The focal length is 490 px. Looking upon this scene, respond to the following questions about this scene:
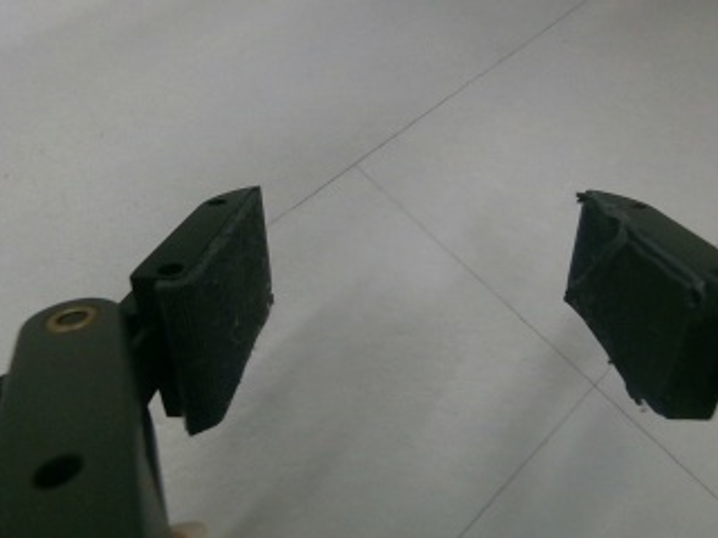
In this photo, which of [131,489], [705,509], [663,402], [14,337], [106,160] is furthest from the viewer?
[106,160]

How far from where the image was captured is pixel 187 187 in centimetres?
15.1

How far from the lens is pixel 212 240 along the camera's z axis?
0.086 meters

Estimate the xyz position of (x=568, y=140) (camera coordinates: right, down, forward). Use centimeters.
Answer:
(6.7, -4.1, 15.2)

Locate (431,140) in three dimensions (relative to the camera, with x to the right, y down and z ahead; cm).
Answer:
(2.3, -4.1, 15.4)

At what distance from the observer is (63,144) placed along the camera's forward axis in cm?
16.0

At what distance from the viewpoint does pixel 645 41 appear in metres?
0.170

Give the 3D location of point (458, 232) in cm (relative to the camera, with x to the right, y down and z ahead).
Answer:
(2.9, -1.1, 13.9)

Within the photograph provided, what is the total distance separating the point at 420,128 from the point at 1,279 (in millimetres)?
129

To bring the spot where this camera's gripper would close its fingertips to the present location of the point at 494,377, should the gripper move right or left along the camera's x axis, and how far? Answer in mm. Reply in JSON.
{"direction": "right", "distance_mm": 23}

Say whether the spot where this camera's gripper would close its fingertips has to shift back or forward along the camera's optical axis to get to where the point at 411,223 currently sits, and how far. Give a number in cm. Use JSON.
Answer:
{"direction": "forward", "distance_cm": 3.5}

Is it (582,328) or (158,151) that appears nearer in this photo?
(582,328)

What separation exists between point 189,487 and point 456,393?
0.217ft

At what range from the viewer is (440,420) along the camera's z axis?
4.62 inches

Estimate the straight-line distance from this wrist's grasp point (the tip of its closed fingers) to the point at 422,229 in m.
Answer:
0.035

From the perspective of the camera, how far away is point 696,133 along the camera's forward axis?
0.495ft

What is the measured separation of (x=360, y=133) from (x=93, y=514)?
0.429 ft

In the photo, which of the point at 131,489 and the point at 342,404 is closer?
the point at 131,489

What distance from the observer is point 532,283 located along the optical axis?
13.1 centimetres

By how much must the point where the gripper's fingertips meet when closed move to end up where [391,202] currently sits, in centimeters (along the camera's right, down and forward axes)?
(-0.1, -1.5, 3.8)

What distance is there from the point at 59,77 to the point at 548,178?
16.8 cm

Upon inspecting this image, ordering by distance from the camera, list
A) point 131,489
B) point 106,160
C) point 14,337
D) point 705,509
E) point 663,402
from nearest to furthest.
point 131,489 → point 663,402 → point 705,509 → point 14,337 → point 106,160

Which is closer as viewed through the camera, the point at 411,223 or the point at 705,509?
the point at 705,509

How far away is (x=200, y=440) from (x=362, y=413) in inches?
1.53

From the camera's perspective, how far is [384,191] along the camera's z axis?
0.147 meters

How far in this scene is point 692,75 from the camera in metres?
0.162

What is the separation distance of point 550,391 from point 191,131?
13.3 centimetres
